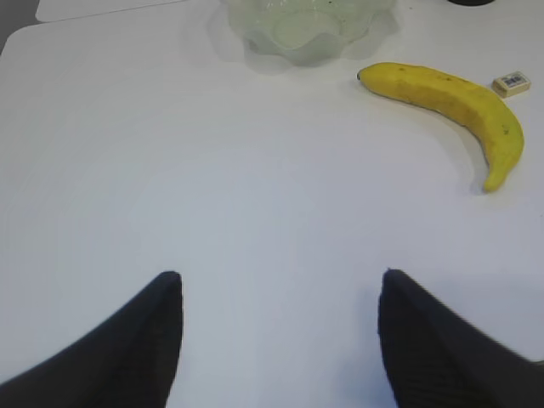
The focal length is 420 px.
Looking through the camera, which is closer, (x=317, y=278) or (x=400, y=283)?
(x=400, y=283)

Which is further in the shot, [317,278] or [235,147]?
[235,147]

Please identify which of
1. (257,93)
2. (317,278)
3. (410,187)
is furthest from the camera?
(257,93)

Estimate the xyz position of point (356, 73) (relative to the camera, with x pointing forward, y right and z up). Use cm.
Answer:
(50.6, 10.1, 14.0)

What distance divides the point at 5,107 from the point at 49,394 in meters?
0.563

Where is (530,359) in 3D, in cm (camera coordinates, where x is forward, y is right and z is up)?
(30.4, 18.6, -12.3)

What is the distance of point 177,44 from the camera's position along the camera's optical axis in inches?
22.54

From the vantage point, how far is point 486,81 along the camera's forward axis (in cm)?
47.8

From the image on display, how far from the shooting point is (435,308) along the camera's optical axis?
0.311ft

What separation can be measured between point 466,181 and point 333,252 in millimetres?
148

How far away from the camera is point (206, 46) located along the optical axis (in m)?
0.564

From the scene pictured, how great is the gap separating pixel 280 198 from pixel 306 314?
0.381 feet

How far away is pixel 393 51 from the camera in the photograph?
1.718 feet

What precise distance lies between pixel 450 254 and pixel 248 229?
0.578 ft

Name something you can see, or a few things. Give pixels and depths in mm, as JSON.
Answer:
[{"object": "banana", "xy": [450, 100], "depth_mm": 429}, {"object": "small eraser", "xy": [512, 82], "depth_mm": 457}, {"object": "pale green plate", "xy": [306, 25], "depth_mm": 573}]

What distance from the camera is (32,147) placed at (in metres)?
0.476

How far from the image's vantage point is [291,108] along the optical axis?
1.573 feet

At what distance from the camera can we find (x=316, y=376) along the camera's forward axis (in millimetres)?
308
